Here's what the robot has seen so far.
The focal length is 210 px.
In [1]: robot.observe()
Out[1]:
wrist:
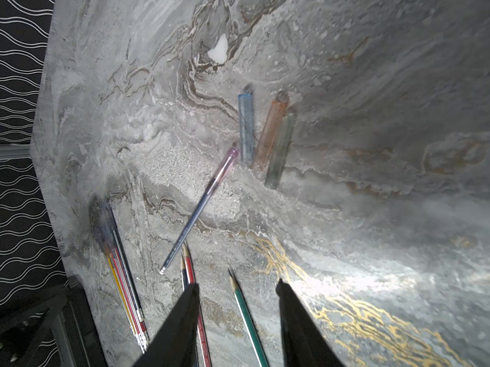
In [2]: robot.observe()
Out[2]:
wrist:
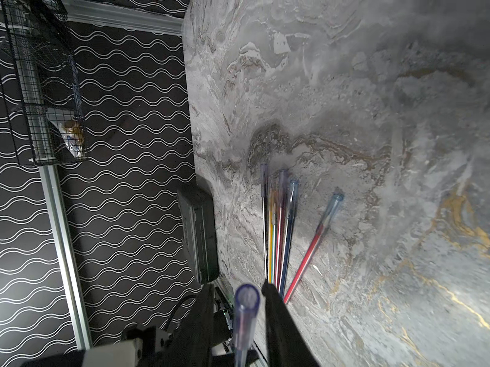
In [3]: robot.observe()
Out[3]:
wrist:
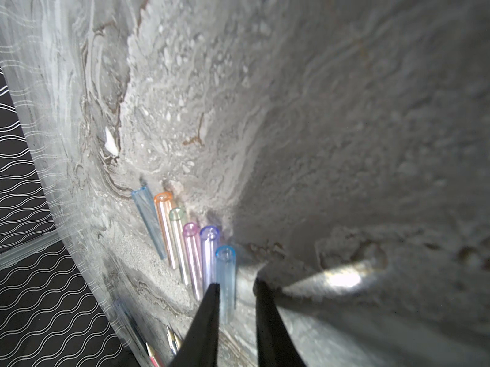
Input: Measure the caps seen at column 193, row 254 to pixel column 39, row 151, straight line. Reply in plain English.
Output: distance from the caps seen at column 193, row 254 to pixel column 39, row 151 is roughly 42.8 cm
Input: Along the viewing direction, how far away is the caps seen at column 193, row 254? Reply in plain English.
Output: The range from the camera to the caps seen at column 193, row 254 is 11.3 cm.
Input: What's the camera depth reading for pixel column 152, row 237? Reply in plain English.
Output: Measured from the camera, pixel column 152, row 237 is 15.4 cm away.
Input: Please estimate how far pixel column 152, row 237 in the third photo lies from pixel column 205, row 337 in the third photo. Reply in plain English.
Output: In the real scene, pixel column 152, row 237 in the third photo and pixel column 205, row 337 in the third photo are separated by 10.6 cm, point to point.
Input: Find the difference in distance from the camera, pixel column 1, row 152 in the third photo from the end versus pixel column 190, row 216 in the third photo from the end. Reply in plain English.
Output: The additional distance from the camera to pixel column 1, row 152 in the third photo from the end, beyond pixel column 190, row 216 in the third photo from the end, is 42.9 cm.
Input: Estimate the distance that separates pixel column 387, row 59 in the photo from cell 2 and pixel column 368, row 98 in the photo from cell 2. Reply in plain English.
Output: The segment joining pixel column 387, row 59 in the photo from cell 2 and pixel column 368, row 98 in the photo from cell 2 has a length of 2.6 cm.
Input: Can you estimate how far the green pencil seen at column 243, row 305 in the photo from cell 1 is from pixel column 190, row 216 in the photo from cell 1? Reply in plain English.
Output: Going straight from pixel column 190, row 216 in the photo from cell 1 to the green pencil seen at column 243, row 305 in the photo from cell 1 covers 9.5 cm.
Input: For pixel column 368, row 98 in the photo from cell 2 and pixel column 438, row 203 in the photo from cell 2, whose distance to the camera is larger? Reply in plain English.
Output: Checking pixel column 368, row 98 in the photo from cell 2 against pixel column 438, row 203 in the photo from cell 2, the farther from the camera turns out to be pixel column 368, row 98 in the photo from cell 2.
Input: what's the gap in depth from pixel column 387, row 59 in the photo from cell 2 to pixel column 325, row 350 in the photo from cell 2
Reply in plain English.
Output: The difference in camera distance, pixel column 325, row 350 in the photo from cell 2 minus pixel column 387, row 59 in the photo from cell 2, is 9.8 cm.
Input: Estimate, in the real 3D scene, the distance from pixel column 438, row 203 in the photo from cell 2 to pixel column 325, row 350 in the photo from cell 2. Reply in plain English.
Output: Measured point to point, pixel column 438, row 203 in the photo from cell 2 and pixel column 325, row 350 in the photo from cell 2 are 20.5 cm apart.
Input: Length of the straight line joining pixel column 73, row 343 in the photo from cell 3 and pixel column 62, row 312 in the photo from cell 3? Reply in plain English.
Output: Straight-line distance, pixel column 73, row 343 in the photo from cell 3 to pixel column 62, row 312 in the photo from cell 3: 10.5 cm.
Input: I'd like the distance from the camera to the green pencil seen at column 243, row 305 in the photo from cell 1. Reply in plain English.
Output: The camera sees the green pencil seen at column 243, row 305 in the photo from cell 1 at a depth of 19.2 cm.
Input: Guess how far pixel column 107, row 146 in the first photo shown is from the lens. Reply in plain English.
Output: The range from the camera to pixel column 107, row 146 in the first photo shown is 31.3 cm.
